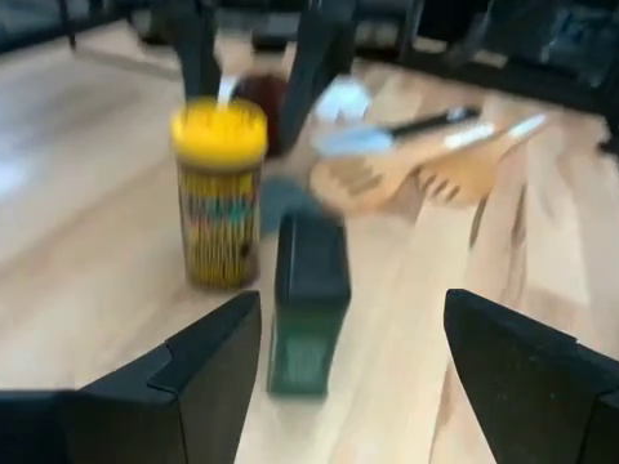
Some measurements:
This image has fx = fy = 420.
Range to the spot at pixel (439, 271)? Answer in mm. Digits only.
306
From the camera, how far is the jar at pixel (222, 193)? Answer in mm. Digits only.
222
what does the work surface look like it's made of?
It looks like light-coloured wood.
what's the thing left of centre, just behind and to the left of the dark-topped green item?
a yellow-lidded container
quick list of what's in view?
Two black gripper fingers, a yellow-capped container, a dark-topped green container, some utensils including wooden ones, and a dark red object on a wooden surface.
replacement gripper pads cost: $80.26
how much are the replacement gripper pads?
The replacement gripper pads cost $80.26.
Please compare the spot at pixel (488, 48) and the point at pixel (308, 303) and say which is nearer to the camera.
point at pixel (308, 303)
